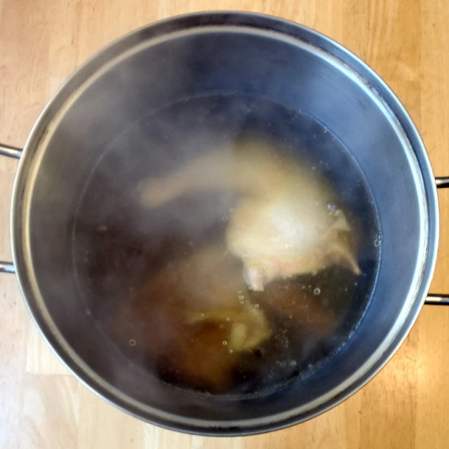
the pot rim width: 28 centimetres.
the chicken piece seen at [266, 210] est. width: 10 centimetres.
spatial distance the chicken piece seen at [266, 210] to the pot rim seen at [45, 130]: 18 centimetres.
the chicken piece seen at [266, 210] vs the pot rim nearer: The pot rim.
